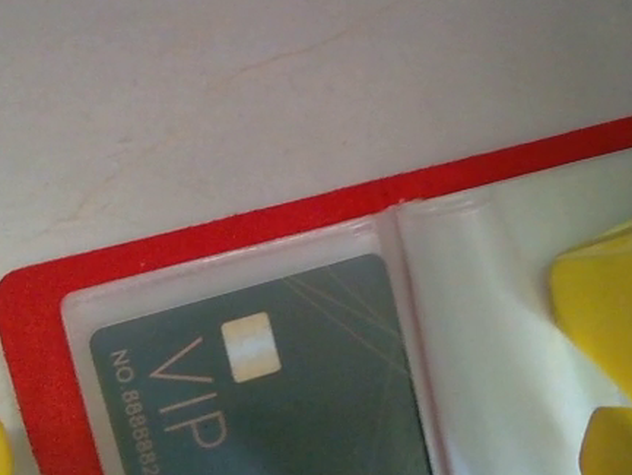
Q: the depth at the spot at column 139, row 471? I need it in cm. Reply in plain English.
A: In camera coordinates, the spot at column 139, row 471 has a depth of 10.6 centimetres.
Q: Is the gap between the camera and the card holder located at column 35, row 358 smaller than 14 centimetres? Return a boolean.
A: True
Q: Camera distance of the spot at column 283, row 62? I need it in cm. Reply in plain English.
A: Along the camera's viewing axis, the spot at column 283, row 62 is 11.1 centimetres out.
